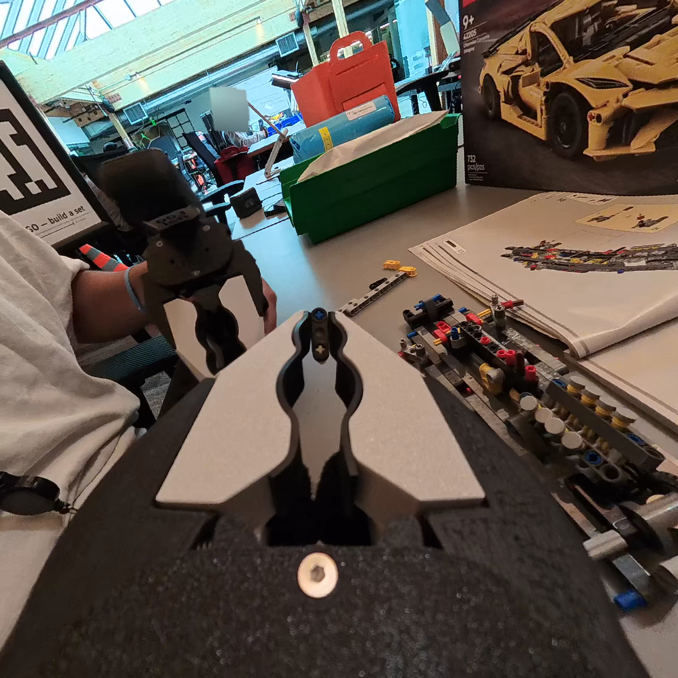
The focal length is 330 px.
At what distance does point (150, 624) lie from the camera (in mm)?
42

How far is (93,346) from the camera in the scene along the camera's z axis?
0.542 meters

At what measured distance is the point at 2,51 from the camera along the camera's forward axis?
4.503 metres

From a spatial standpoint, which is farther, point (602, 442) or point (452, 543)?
point (602, 442)

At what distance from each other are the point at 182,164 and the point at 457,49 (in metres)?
3.395

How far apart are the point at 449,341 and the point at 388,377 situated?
169 mm

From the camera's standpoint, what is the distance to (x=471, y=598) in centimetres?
4.7

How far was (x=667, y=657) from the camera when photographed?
0.387 feet

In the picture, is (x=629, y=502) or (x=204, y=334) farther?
(x=204, y=334)

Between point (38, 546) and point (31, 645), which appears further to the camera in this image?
point (38, 546)

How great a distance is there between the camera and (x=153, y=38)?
16.388ft

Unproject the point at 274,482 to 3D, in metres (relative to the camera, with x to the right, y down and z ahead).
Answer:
(-0.014, 0.030, 0.067)

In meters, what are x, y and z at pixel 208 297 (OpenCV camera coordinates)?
(-0.113, -0.035, 0.279)

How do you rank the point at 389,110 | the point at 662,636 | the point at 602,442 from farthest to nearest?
the point at 389,110 > the point at 602,442 > the point at 662,636

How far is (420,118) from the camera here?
1.693 feet

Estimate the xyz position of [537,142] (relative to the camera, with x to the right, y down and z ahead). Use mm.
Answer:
(245, -244, 430)

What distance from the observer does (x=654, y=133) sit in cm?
33.0

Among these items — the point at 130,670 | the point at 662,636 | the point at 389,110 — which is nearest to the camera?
the point at 130,670

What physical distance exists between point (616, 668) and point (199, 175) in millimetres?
5215

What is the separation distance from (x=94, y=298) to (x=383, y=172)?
0.450 metres

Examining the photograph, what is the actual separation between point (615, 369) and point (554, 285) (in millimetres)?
96

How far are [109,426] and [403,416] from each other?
1.099 feet

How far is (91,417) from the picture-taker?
287 millimetres
